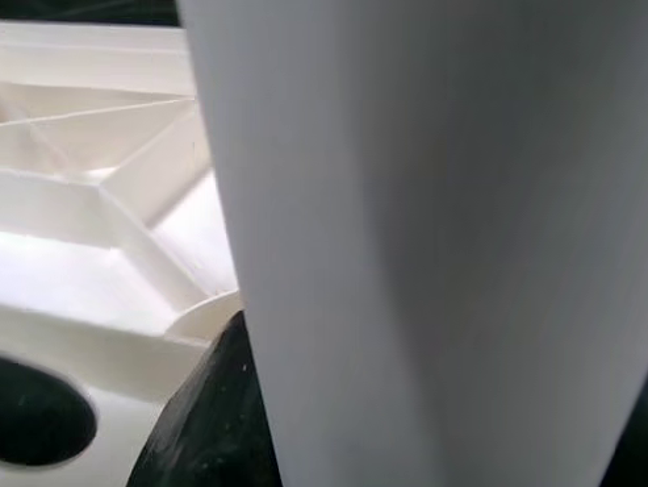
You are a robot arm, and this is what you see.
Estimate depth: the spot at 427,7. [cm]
It's 4.0 centimetres away.
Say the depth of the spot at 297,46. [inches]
It's about 1.8 inches away.
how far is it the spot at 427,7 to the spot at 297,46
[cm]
I get 1.1 centimetres.
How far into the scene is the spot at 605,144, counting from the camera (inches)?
Approximately 1.8 inches.
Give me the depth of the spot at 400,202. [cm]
It's about 4.8 centimetres away.
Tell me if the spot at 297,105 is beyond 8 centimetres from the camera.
no
